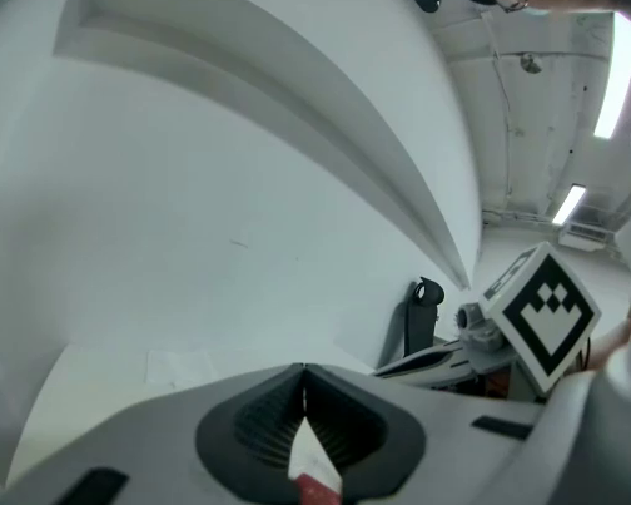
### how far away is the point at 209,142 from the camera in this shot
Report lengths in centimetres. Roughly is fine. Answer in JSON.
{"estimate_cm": 35}

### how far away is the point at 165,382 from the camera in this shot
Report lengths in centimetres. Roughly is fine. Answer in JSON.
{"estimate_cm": 24}

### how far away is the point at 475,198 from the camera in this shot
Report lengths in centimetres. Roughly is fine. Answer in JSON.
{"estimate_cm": 202}

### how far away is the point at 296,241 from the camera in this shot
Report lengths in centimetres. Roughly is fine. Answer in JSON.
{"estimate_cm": 53}

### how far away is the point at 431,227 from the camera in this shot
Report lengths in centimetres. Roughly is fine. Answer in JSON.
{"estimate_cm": 122}

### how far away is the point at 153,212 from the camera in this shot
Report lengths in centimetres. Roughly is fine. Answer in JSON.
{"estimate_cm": 29}

